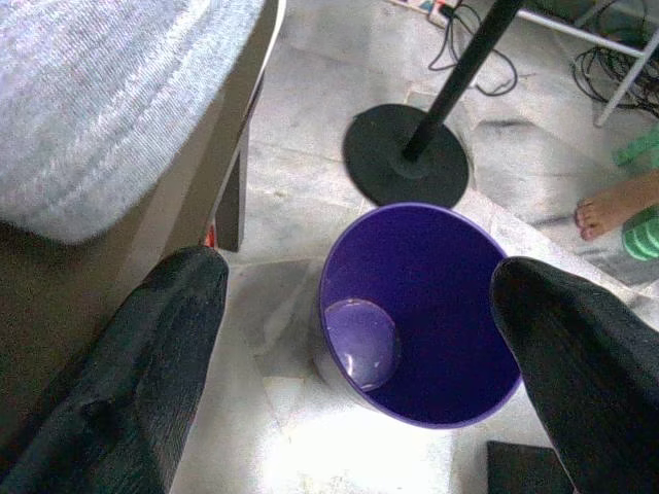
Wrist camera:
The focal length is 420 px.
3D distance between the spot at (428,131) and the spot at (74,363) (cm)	82.8
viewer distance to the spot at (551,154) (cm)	104.7
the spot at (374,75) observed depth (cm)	99.4
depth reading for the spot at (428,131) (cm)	81.9
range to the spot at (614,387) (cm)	6.2
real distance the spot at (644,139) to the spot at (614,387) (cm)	124.7
